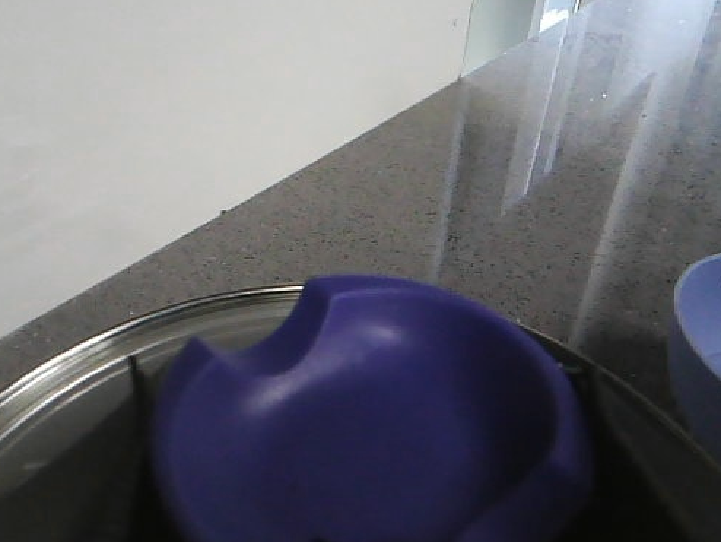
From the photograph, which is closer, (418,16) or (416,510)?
(416,510)

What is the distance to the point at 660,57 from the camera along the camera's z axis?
2.677 ft

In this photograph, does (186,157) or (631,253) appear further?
(631,253)

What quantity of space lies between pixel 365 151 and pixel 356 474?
19.16 inches

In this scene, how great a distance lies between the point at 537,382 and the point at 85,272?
34.6 cm

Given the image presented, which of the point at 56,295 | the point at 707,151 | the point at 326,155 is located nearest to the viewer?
the point at 56,295

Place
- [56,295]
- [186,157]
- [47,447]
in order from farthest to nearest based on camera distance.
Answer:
[186,157] → [56,295] → [47,447]

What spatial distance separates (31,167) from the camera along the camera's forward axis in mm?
350

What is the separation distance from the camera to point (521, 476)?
0.104 meters

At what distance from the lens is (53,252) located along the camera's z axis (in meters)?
0.383

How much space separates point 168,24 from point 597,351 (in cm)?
29.6

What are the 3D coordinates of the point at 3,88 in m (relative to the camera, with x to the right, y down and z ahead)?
(-0.158, -0.081, 0.320)

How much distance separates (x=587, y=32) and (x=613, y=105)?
0.223 m

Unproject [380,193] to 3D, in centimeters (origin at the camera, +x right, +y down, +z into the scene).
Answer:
(1.4, -5.7, 52.6)

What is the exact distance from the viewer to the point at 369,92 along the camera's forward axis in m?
0.582

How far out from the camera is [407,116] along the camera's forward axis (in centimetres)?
63.6

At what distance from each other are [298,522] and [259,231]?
15.11 inches

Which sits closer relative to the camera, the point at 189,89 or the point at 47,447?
the point at 47,447

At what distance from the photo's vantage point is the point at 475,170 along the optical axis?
0.567m

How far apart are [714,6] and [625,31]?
0.236 m

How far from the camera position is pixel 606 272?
1.540 ft

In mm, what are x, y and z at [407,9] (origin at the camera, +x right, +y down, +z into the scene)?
(39, -215, 577)

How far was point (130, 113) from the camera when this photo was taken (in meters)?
0.384
